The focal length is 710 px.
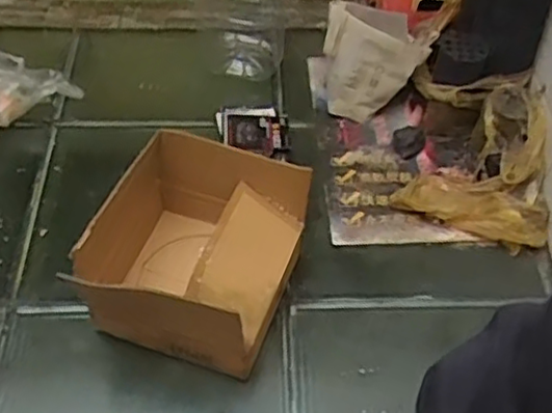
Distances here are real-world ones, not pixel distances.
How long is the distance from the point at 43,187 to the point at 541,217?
140.5 cm

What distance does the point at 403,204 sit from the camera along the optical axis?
205.6 centimetres

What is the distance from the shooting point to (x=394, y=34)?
2.205 metres

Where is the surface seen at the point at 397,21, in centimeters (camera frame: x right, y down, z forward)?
(38.8, -59.1, 226.6)

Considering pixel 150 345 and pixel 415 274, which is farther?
pixel 415 274

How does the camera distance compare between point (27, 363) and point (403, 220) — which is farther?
point (403, 220)

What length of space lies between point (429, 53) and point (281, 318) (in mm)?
989

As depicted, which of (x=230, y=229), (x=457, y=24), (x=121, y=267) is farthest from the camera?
(x=457, y=24)

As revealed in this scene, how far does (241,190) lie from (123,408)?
1.949 feet

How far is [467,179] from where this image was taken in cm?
213.2

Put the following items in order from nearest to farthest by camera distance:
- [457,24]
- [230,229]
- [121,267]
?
[230,229] < [121,267] < [457,24]

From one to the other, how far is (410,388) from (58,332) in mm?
867

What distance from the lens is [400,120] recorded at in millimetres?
2314

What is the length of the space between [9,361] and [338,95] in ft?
4.105

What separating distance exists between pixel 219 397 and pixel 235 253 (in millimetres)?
338

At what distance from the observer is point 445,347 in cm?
179.9

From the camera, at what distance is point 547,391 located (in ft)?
0.852

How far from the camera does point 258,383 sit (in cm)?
166.6

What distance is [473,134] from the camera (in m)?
2.244

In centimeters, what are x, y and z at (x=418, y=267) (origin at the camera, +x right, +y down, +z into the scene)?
(39.2, 16.7, 195.8)

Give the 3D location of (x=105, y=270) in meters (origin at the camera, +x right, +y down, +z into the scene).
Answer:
(-0.429, 0.161, 1.798)

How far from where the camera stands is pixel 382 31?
2.195 meters

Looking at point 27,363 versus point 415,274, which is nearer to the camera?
point 27,363
